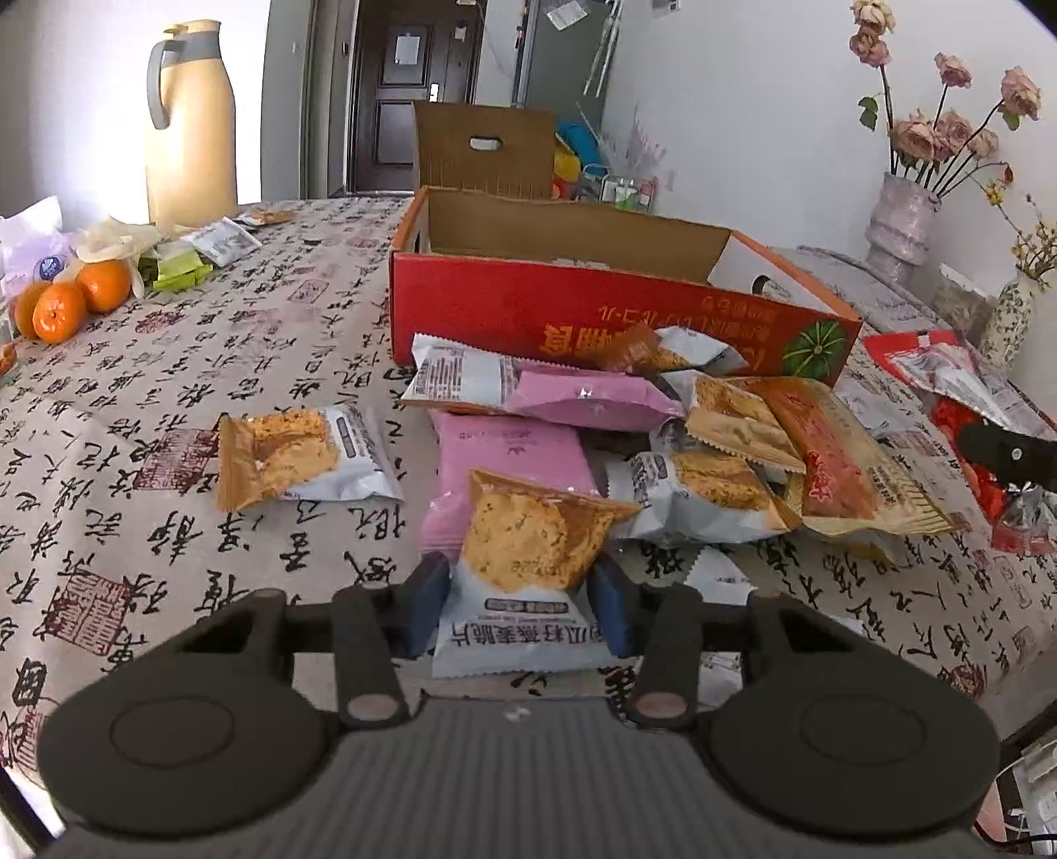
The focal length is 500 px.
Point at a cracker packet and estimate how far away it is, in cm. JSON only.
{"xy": [515, 610], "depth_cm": 12.7}
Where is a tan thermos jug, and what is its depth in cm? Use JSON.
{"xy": [189, 141], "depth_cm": 43.5}
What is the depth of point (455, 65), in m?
3.531
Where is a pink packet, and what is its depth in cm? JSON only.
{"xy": [559, 395], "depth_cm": 20.8}
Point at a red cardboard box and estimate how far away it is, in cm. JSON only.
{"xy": [526, 279], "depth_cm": 25.2}
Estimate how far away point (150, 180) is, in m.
0.449
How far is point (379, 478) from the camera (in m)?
0.192
